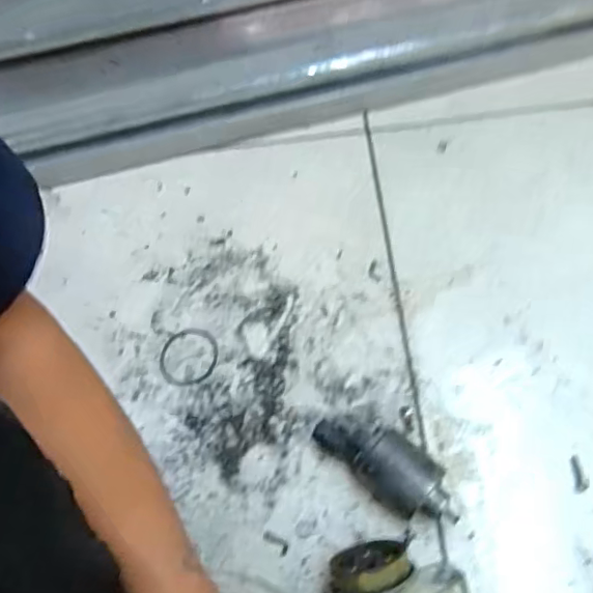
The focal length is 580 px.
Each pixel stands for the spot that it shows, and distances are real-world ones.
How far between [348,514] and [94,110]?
1.588 ft

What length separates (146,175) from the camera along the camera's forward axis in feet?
2.325

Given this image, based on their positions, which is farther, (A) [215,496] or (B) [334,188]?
(B) [334,188]

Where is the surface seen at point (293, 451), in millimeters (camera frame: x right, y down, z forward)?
(-1, 141, 537)

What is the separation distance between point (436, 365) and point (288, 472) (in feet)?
0.560

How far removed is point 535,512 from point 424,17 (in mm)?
518

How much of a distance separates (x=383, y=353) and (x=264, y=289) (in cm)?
14.2

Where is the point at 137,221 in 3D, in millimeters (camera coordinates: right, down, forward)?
(-179, -86, 683)

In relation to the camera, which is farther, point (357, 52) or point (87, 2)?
point (357, 52)

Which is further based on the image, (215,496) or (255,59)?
(255,59)

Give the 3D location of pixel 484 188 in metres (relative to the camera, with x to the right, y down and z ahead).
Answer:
(0.212, -0.122, 0.637)

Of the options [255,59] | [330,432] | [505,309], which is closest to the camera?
[330,432]

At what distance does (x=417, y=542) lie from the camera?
0.479 meters

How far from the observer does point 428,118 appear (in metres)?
0.691

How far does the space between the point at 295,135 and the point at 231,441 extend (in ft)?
1.229

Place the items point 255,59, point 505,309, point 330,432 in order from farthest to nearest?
point 255,59 → point 505,309 → point 330,432

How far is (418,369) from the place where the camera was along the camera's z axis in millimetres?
554

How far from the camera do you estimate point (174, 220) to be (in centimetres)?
67.5

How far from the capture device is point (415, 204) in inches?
25.49

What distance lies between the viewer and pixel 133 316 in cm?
62.6

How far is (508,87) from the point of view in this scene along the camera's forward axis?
70.2 cm

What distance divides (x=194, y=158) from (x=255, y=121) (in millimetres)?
85

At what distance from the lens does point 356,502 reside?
0.509 meters
